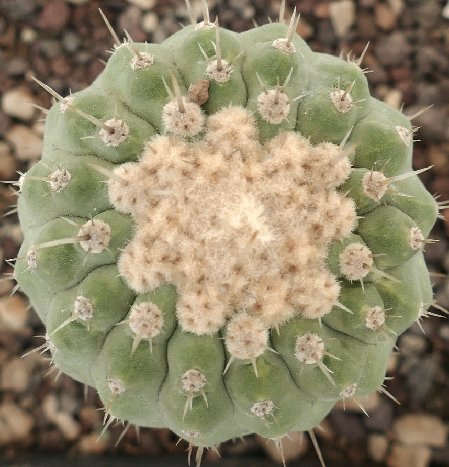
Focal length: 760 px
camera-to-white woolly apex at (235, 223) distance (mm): 122
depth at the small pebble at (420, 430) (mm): 201
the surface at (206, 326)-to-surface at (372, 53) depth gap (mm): 96
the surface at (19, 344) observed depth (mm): 209
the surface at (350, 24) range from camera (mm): 215
